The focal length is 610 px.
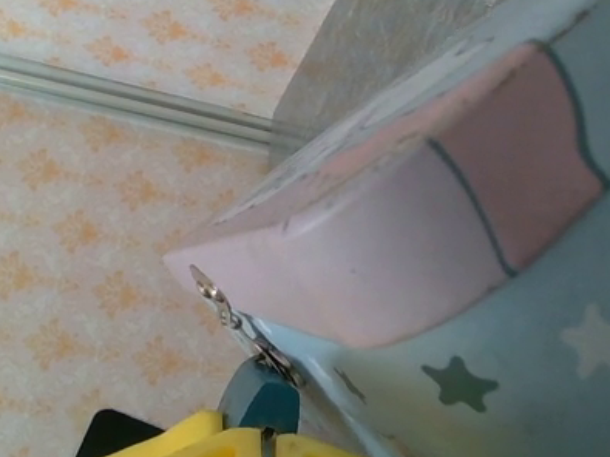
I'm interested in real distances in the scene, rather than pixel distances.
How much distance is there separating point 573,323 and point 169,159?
77.8 centimetres

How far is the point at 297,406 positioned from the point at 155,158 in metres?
0.73

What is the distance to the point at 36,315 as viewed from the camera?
68.7 cm

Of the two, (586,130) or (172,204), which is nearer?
(586,130)

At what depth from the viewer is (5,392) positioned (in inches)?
25.55

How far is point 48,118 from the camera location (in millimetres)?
774

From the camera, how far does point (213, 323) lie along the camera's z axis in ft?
2.47

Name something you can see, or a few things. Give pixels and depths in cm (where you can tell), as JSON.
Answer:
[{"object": "small dark teal padlock", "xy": [260, 402], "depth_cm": 10.8}, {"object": "thin silvery metal hasp", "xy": [223, 306]}]

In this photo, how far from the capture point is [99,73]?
78.0 centimetres

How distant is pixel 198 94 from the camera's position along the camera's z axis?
80.8cm

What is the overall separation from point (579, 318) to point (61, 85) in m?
0.81

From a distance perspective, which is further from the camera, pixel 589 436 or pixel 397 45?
pixel 397 45

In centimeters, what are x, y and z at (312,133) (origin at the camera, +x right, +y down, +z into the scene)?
(0.7, -9.3, 59.2)

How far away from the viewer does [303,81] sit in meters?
0.68

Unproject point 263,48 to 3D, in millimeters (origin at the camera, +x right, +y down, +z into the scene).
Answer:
(-49, -211, 709)

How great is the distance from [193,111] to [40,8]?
227mm

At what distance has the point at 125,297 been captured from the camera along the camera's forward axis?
2.393ft

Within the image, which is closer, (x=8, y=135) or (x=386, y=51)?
(x=386, y=51)
